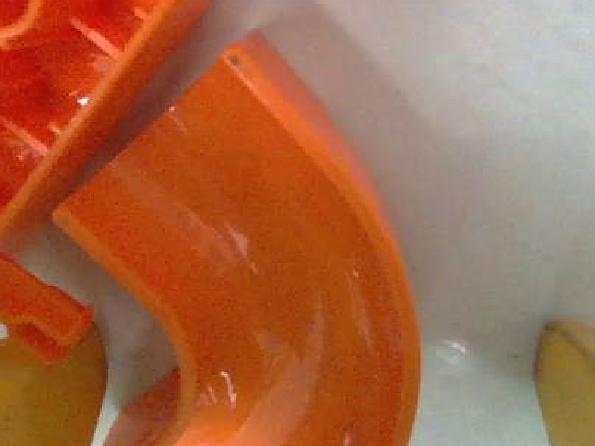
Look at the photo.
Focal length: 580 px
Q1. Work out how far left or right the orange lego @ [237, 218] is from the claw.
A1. 0.012 metres left

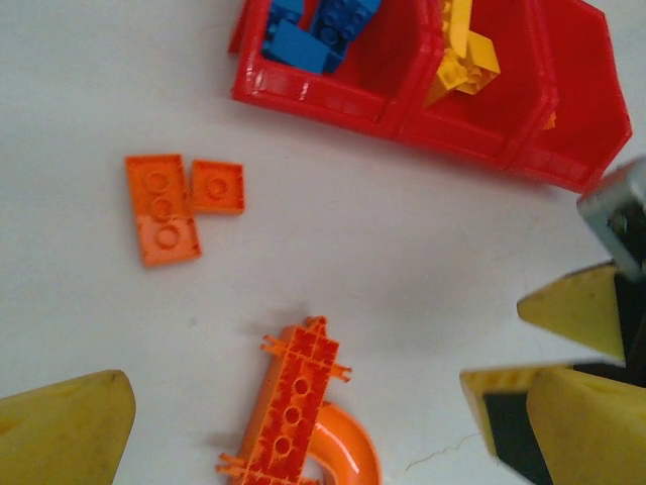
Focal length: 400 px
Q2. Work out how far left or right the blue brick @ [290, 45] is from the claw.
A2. 0.026 metres left

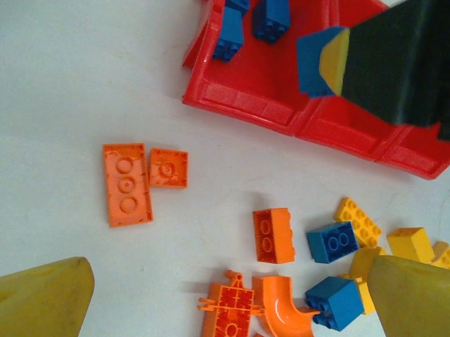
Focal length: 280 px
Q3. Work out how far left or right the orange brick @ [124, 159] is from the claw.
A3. 0.083 metres left

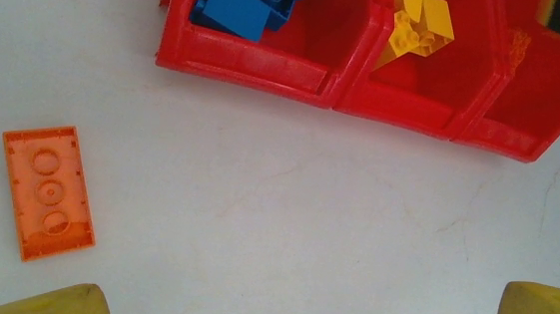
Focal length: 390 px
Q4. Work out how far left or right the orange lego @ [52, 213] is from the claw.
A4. 0.125 metres left

